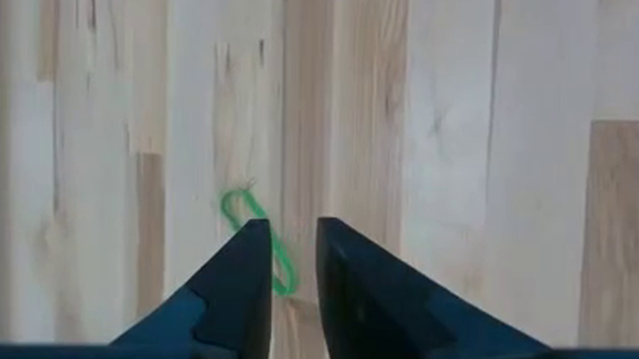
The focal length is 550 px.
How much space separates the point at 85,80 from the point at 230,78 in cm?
14.7

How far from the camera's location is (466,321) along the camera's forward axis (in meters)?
0.07

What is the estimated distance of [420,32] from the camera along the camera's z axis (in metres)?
0.30

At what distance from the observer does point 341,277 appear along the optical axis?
0.09 meters

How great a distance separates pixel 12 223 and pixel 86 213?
10.9cm

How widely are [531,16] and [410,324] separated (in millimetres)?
246

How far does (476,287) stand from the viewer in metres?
0.30

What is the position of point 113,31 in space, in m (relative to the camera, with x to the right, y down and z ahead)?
(-0.160, -0.115, 0.403)

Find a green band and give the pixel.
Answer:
(284, 262)

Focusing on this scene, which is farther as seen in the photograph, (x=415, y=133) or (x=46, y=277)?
(x=46, y=277)

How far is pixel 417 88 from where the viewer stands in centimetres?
30.3

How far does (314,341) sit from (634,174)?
19.5cm

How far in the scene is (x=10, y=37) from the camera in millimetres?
464

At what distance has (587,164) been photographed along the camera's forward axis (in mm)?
271

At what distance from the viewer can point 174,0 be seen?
37.3 cm

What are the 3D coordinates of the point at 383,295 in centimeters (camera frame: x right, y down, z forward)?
(0.8, 1.5, 7.5)

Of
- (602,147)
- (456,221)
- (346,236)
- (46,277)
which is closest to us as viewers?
(346,236)

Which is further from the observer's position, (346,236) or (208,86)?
(208,86)
